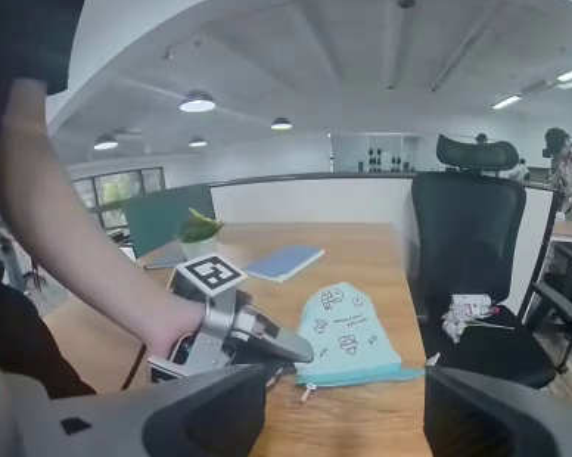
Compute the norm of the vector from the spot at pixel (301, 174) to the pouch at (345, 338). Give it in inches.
36.3 inches.

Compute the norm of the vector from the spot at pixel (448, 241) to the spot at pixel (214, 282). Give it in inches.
35.3 inches.

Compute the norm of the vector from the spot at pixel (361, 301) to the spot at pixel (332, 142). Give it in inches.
230.8 inches.

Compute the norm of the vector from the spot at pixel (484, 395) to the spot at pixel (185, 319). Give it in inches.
9.8 inches.

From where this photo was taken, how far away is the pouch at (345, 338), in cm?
28.0 centimetres.

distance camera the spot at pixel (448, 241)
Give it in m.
0.753 metres.

